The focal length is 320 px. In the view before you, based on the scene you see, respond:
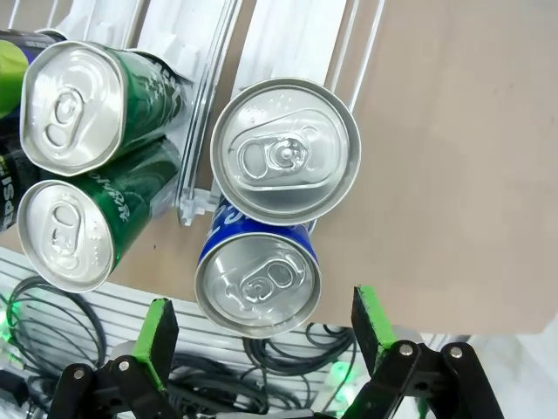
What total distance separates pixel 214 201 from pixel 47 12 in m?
0.23

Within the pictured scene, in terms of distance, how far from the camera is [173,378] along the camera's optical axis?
0.49 meters

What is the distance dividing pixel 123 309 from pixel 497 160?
553 mm

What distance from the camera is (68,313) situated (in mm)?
427

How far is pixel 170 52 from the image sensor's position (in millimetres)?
200

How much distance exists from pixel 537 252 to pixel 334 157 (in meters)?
0.38

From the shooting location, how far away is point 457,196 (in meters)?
0.27

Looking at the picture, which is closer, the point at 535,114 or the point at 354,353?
the point at 535,114

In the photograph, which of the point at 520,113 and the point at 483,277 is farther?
the point at 483,277

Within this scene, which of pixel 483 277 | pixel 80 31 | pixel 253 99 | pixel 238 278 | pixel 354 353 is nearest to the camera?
pixel 253 99

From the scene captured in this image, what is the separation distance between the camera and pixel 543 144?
0.848ft

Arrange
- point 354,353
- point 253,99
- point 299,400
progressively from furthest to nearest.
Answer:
point 299,400 → point 354,353 → point 253,99

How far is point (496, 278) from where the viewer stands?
0.32 m

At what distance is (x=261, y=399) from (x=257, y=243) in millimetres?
520

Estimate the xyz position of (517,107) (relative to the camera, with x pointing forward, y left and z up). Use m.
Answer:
(0.242, -0.240, 0.113)

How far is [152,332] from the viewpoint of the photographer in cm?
10.6

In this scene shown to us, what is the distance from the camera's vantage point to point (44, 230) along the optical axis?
0.11 m

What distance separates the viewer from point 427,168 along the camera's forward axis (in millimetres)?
259

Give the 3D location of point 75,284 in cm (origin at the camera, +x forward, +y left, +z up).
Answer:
(11.8, 9.2, -2.9)

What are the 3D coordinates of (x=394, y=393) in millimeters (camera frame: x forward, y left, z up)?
(74, -31, -48)

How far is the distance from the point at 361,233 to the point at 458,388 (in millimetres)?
204

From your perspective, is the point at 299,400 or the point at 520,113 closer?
the point at 520,113

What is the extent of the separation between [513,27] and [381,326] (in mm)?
322
